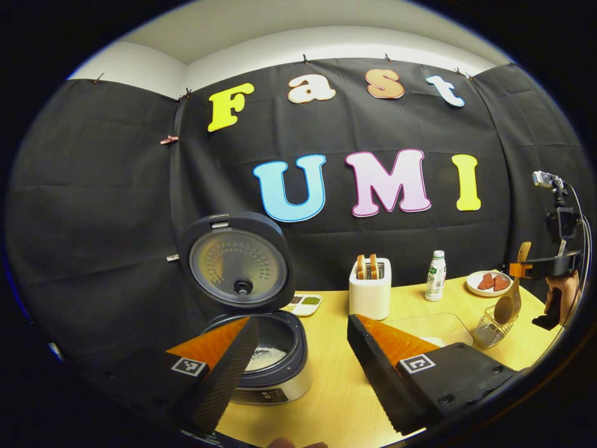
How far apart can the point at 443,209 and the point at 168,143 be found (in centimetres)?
145.7

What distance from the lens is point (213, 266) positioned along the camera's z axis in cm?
39.6

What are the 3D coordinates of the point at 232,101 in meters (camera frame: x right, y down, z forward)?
(-0.361, -0.757, 0.848)

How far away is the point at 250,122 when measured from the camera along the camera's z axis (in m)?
0.852

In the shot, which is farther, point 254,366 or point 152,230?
point 152,230

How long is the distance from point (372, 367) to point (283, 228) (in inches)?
32.22

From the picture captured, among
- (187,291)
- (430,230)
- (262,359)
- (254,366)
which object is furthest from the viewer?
(187,291)

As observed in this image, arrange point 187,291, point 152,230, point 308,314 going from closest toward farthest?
point 308,314 → point 152,230 → point 187,291

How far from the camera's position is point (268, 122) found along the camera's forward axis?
83.9 centimetres

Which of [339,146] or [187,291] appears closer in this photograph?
[339,146]

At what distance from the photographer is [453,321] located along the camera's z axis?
0.385 metres

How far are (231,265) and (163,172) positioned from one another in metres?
0.865

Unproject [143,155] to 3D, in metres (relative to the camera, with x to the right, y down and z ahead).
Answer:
(-0.793, -0.403, 0.727)

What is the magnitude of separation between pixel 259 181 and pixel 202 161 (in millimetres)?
362

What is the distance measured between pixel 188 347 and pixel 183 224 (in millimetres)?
1048

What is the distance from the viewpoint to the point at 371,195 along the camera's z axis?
78.7cm

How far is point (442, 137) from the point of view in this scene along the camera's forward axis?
0.634m

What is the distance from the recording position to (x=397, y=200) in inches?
29.83

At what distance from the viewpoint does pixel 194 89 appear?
0.874m

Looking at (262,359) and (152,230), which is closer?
(262,359)

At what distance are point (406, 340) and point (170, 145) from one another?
1.297 meters

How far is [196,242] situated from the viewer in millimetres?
352

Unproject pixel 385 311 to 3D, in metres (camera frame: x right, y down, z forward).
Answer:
(0.263, 0.300, 0.508)
